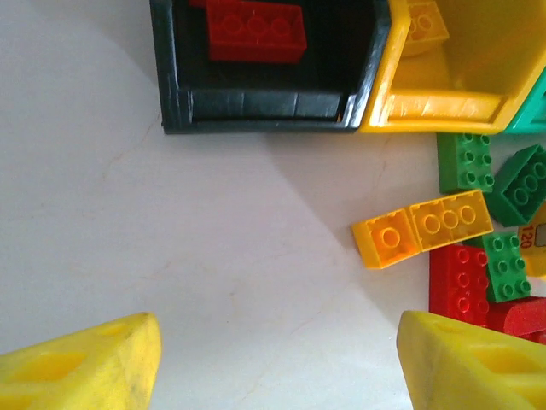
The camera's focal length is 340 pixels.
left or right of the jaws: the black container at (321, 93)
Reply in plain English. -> From the hand's current position, the black container is to the right.
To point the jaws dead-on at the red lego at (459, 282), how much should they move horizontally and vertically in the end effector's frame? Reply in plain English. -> To line the gripper up with the red lego at (459, 282) in its own frame, it should move 12.0 cm to the right and 6.9 cm down.
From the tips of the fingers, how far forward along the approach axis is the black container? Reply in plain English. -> In the pointing direction, the distance still to close between the jaws and the black container is 13.6 cm.
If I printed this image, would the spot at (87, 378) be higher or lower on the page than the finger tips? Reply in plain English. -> The spot at (87, 378) is lower in the image.
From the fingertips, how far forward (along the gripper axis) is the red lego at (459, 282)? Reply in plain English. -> The forward offset of the red lego at (459, 282) from the gripper's fingertips along the gripper's pointing direction is 10.8 cm.
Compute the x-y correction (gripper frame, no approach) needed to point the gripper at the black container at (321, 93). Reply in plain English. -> Aligning the claw with the black container at (321, 93) in the gripper's own frame takes 2.5 cm to the right and 4.5 cm up.
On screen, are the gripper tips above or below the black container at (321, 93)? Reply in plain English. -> The gripper tips appear below the black container at (321, 93) in the picture.
